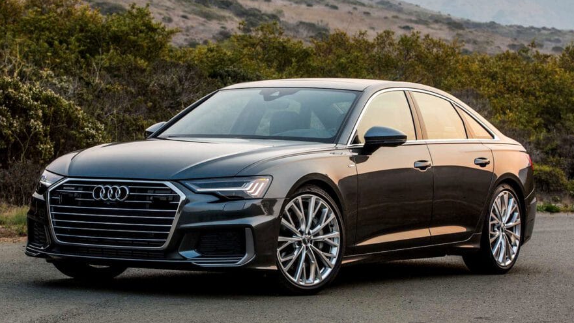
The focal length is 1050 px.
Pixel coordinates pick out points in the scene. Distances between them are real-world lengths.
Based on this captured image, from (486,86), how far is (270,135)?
162ft

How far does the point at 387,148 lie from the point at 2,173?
1078 centimetres

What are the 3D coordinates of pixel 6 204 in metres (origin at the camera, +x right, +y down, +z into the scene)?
(-4.27, 0.65, 15.88)

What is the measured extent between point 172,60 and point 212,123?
30085 mm

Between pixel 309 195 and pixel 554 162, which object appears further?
pixel 554 162

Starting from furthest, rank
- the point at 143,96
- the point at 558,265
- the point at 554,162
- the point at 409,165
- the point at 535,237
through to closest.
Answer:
the point at 554,162, the point at 143,96, the point at 535,237, the point at 558,265, the point at 409,165

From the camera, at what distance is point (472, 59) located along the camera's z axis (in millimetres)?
68355

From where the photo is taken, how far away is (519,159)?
34.3ft

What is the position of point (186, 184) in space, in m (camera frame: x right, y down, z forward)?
(-0.69, 0.16, 7.15)

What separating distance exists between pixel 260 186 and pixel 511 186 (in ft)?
12.6

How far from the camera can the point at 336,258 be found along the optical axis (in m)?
7.86

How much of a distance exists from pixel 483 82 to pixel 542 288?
161 ft

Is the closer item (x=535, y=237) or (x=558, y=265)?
(x=558, y=265)

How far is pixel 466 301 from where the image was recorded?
26.0 feet

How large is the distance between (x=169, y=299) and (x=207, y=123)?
1953mm

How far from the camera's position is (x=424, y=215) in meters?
8.93

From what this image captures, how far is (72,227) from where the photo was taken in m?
7.46

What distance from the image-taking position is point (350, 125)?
8.40 metres

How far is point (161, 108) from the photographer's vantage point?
29773 millimetres

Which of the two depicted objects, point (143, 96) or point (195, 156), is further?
point (143, 96)

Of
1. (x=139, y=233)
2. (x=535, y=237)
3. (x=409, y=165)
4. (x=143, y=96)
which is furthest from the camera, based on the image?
(x=143, y=96)

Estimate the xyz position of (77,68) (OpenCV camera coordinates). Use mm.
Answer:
(-6707, -2979, 33361)

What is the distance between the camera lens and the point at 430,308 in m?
7.49
